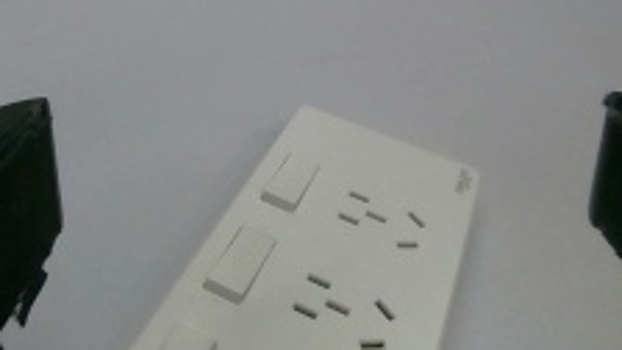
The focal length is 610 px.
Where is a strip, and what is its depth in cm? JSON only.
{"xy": [312, 287], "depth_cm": 20.2}
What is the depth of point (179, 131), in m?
0.29
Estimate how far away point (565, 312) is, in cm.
23.4
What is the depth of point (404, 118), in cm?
31.8
